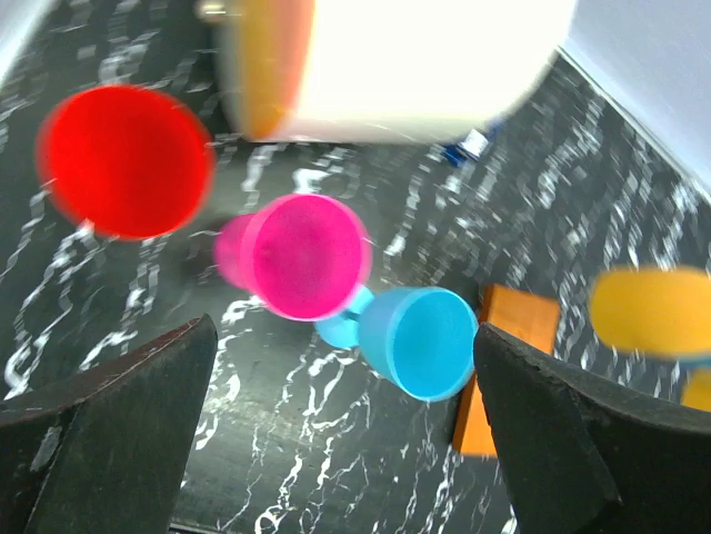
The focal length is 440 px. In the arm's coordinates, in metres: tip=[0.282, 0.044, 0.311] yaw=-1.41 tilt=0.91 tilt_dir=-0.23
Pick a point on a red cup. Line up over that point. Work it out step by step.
Red cup: at (127, 156)
Spot straight below the gripper: (249, 290)
Error right in the image ≈ -0.067 m
Error up in the image ≈ 0.079 m
Image right, in the arm's axes = (cos(yaw), sin(yaw)) = (cos(-1.41), sin(-1.41)) = (0.160, -0.987)
Image up, in the arm's axes = (-sin(yaw), cos(yaw)) = (0.987, 0.160)
Move = error right * image right + error up * image up = -0.067 * (0.160, -0.987) + 0.079 * (0.987, 0.160) = (0.067, 0.079) m
New position = tip + move = (0.282, 0.044) + (0.067, 0.079) = (0.349, 0.123) m
Distance to move = sqrt(0.067^2 + 0.079^2) = 0.104 m
Lined up to begin with (within 0.02 m)? 0.104 >= 0.02, so no
